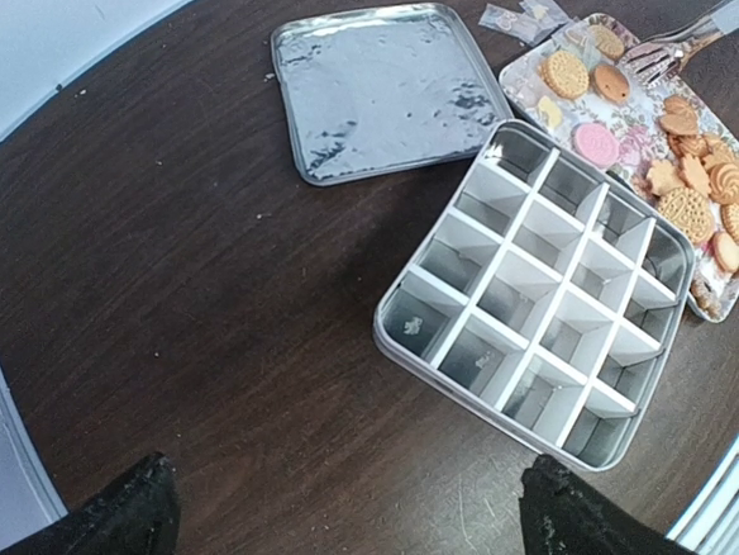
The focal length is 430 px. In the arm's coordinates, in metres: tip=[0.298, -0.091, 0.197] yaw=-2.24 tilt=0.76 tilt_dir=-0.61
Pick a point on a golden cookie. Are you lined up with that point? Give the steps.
Golden cookie: pixel (563, 70)
Where the gripper would land if lowered straight down: (364, 434)
Error right in the image ≈ 0.187 m
Error up in the image ≈ 0.296 m
Image right, in the arm's axes = (cos(yaw), sin(yaw)) = (cos(-2.24), sin(-2.24)) = (-0.620, -0.784)
Image up, in the arm's axes = (-sin(yaw), cos(yaw)) = (0.784, -0.620)
Move = error right * image right + error up * image up = 0.187 * (-0.620, -0.784) + 0.296 * (0.784, -0.620) = (0.116, -0.330) m
Target = tip + move = (0.298, -0.091) + (0.116, -0.330) = (0.414, -0.421) m
Distance to move = sqrt(0.116^2 + (-0.330)^2) = 0.350 m
Lined up (within 0.02 m)? 0.350 >= 0.02, so no
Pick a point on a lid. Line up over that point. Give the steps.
Lid: pixel (391, 89)
Where the gripper would land if lowered straight down: (364, 434)
Error right in the image ≈ 0.026 m
Error up in the image ≈ 0.277 m
Image right, in the arm's axes = (cos(yaw), sin(yaw)) = (cos(-2.24), sin(-2.24)) = (-0.620, -0.784)
Image up, in the arm's axes = (-sin(yaw), cos(yaw)) = (0.784, -0.620)
Move = error right * image right + error up * image up = 0.026 * (-0.620, -0.784) + 0.277 * (0.784, -0.620) = (0.201, -0.192) m
Target = tip + move = (0.298, -0.091) + (0.201, -0.192) = (0.499, -0.283) m
Distance to move = sqrt(0.201^2 + (-0.192)^2) = 0.278 m
Lined up before moving (within 0.02 m)? 0.278 >= 0.02, so no
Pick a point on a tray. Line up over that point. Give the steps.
Tray: pixel (633, 123)
Where the gripper would land if lowered straight down: (364, 434)
Error right in the image ≈ 0.261 m
Error up in the image ≈ 0.256 m
Image right, in the arm's axes = (cos(yaw), sin(yaw)) = (cos(-2.24), sin(-2.24)) = (-0.620, -0.784)
Image up, in the arm's axes = (-sin(yaw), cos(yaw)) = (0.784, -0.620)
Move = error right * image right + error up * image up = 0.261 * (-0.620, -0.784) + 0.256 * (0.784, -0.620) = (0.039, -0.363) m
Target = tip + move = (0.298, -0.091) + (0.039, -0.363) = (0.337, -0.454) m
Distance to move = sqrt(0.039^2 + (-0.363)^2) = 0.365 m
Lined up before moving (within 0.02 m)? 0.365 >= 0.02, so no
